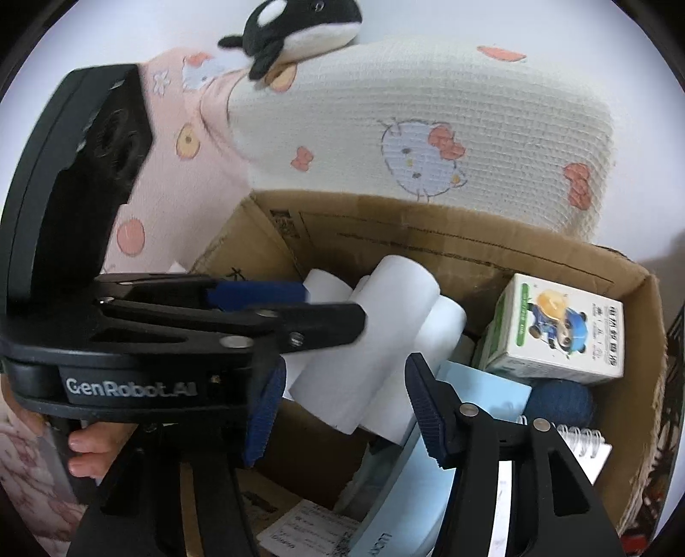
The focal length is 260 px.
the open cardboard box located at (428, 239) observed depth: 15 cm
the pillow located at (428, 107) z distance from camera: 22 cm
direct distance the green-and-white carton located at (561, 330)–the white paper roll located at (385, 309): 10 cm
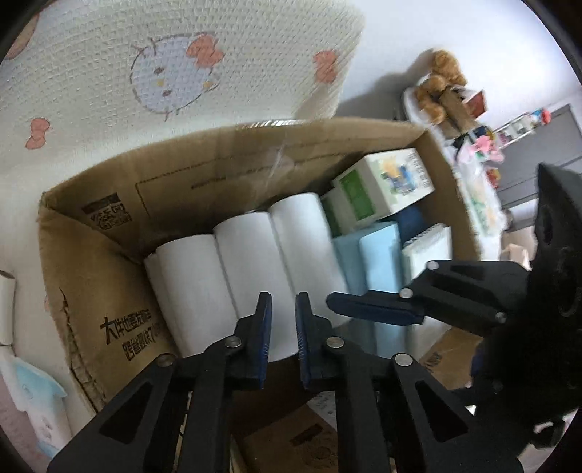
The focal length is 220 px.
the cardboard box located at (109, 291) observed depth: 9 cm
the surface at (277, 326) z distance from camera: 14 cm
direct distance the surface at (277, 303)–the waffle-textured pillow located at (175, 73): 26 cm
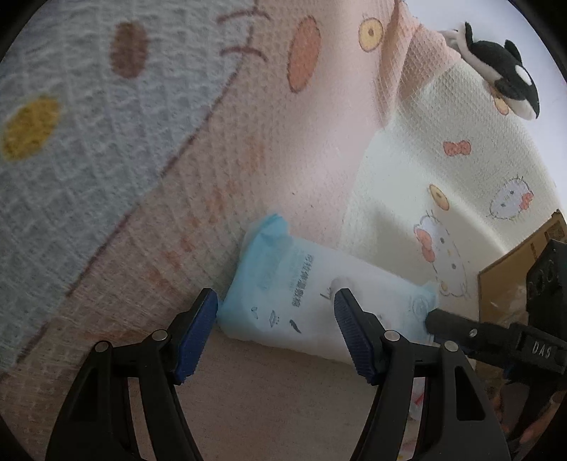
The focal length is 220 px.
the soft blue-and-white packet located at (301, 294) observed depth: 13 cm
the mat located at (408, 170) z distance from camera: 32 cm
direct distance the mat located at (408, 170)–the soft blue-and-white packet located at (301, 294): 32 cm
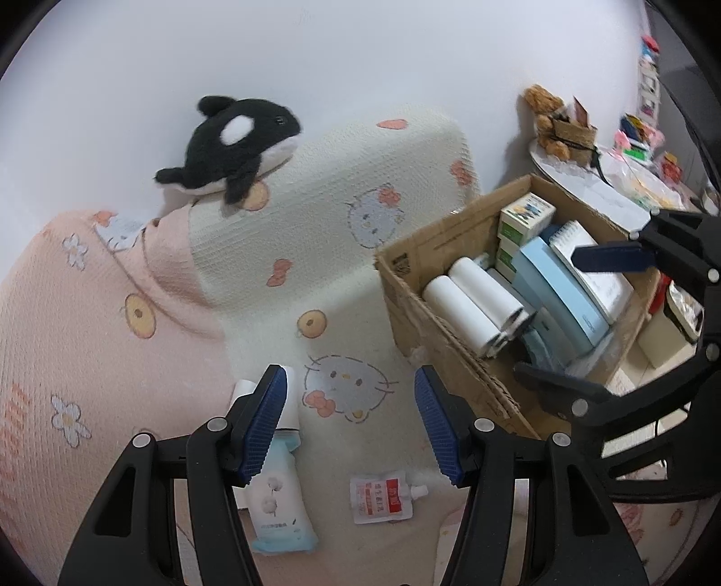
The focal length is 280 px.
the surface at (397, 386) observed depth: 38 cm
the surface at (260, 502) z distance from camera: 27 cm
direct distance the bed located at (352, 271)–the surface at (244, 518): 45 cm
